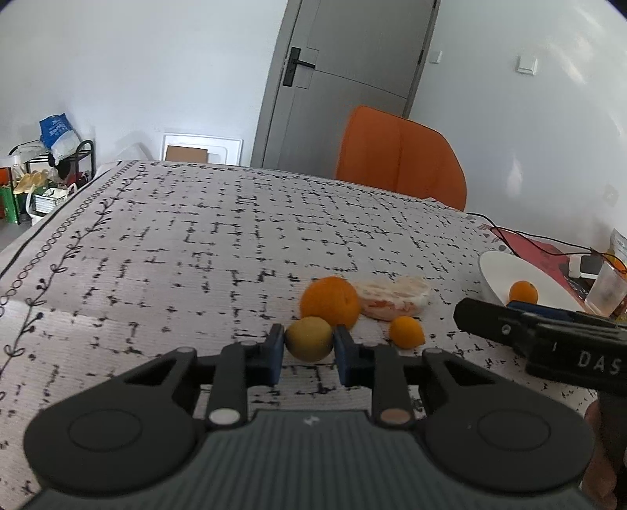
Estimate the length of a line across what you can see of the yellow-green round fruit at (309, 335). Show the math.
Actual span ≈ 2.3 cm
Endpoints: (309, 316), (309, 362)
Apparent span = 362 - 316 = 46 px
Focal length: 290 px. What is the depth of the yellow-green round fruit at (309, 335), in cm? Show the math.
Distance from the camera = focal length * actual span / apparent span = 290 * 2.3 / 46 = 14.5 cm
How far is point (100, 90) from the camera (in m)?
1.11
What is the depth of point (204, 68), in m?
1.22
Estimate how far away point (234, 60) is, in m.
1.24
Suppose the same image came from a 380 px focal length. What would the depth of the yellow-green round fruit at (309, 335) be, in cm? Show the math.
Distance from the camera = focal length * actual span / apparent span = 380 * 2.3 / 46 = 19.0 cm
